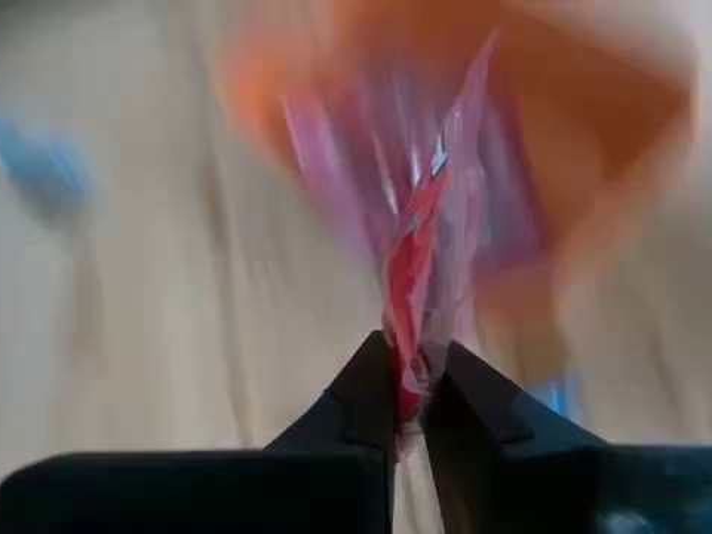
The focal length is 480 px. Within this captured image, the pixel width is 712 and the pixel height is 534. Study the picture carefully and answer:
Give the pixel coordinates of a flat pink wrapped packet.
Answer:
(420,254)

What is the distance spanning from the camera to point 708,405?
0.22m

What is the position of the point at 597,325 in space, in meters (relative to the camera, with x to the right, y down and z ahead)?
(0.124, 0.030, 0.244)

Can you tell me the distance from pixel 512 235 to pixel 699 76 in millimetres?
153

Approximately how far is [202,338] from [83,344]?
0.08 meters

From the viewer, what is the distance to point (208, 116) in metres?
0.35

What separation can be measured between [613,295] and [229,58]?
309 millimetres

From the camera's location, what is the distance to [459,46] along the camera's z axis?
0.861ft

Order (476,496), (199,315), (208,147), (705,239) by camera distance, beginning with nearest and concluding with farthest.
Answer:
(476,496)
(705,239)
(199,315)
(208,147)

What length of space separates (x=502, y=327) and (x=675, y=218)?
109 mm

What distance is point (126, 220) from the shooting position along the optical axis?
335 millimetres

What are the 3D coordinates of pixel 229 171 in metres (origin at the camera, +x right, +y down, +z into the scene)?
(-0.086, -0.065, 0.329)

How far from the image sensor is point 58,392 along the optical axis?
30.3 cm

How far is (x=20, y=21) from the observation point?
43.5 cm

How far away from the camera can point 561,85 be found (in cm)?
23.9

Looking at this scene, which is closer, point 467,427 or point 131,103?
point 467,427

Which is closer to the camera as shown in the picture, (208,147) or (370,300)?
(370,300)

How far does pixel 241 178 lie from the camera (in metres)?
0.33
